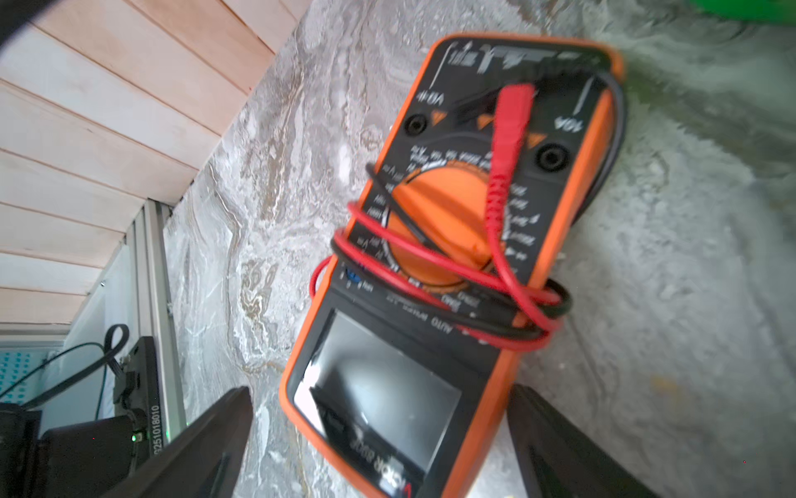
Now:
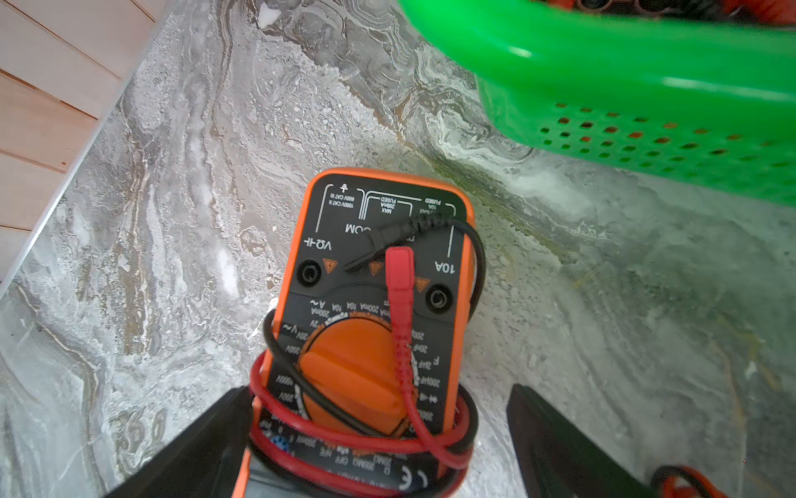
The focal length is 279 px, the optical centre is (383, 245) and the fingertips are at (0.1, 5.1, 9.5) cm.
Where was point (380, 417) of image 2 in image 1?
[460, 253]
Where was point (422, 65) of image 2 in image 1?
out of view
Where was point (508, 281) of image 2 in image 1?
[654, 194]
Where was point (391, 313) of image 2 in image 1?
[492, 161]
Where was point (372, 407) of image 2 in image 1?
[452, 240]
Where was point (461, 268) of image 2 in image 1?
[590, 126]
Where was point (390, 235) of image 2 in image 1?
[509, 78]
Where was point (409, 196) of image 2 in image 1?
[540, 51]
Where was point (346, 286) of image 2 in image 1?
[450, 137]
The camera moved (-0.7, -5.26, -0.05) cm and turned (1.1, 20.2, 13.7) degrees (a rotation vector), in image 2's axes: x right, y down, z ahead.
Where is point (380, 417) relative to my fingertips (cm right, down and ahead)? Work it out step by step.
In image 1: (460, 253)
Lens distortion: small
Corrected for the turn = (460, 253) rotated by (-1.1, -20.2, -13.7) degrees = (361, 252)
Parallax in y = 252 - 417 = -165 px
Pixels from centre = 252 - 245 = 7 px
Depth = (focal length * move down - pixels from centre * move ahead) / parallax = (279 * (-5.26) - 7 * (-0.05)) / (-165) = (-1467.54 - (-0.35)) / (-165) = -1467.19 / (-165) = 8.9 cm
Right of the camera ≈ -0.1 cm
Down from the camera ≈ 5.1 cm
From the fingertips = (right, down, depth) - fingertips = (-0.1, 5.1, 8.9) - (0.1, 5.1, 9.5) = (-0.2, 0.0, -0.6) cm
Between the fingers? yes
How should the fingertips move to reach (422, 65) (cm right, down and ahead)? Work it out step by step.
In image 1: out of view, so can't triangulate
Depth by eye ≈ 16.9 cm
Right of the camera ≈ 2.4 cm
Down from the camera ≈ -10.2 cm
From the fingertips = (right, down, depth) - fingertips = (2.4, -10.2, 16.9) - (0.1, 5.1, 9.5) = (2.3, -15.3, 7.4) cm
Between the fingers? no
